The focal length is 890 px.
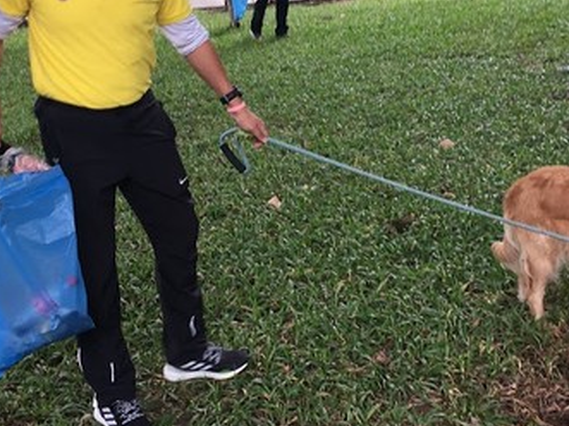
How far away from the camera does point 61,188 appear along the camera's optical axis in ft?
9.57

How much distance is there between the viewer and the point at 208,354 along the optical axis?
3.65 metres

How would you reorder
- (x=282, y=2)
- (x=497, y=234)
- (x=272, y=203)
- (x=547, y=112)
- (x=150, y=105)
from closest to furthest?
1. (x=150, y=105)
2. (x=497, y=234)
3. (x=272, y=203)
4. (x=547, y=112)
5. (x=282, y=2)

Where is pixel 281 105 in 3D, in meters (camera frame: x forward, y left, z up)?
(7.90, 0.03, 0.96)

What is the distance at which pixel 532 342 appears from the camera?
3628 millimetres

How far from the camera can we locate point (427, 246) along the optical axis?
4.60m

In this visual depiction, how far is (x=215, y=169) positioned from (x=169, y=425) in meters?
3.19

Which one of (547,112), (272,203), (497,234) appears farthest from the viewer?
(547,112)

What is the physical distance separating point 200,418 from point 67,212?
3.22 ft

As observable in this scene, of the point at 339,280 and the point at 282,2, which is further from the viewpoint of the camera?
the point at 282,2

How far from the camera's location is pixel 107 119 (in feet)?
9.85

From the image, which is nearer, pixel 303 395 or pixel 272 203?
pixel 303 395

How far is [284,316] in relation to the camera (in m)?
4.11

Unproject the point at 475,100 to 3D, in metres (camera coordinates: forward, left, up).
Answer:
(7.33, -1.58, 0.93)

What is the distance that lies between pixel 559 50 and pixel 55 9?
7021mm

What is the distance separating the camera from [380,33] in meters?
11.1

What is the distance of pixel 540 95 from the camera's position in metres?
7.22

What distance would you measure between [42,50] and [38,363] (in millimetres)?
1551

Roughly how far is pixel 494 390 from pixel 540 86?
4674 millimetres

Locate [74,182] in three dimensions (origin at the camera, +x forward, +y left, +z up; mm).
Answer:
(3040, 710, 105)

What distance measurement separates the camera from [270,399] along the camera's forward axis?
137 inches

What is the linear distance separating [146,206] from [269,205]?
7.65 feet

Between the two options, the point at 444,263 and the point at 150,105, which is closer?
the point at 150,105
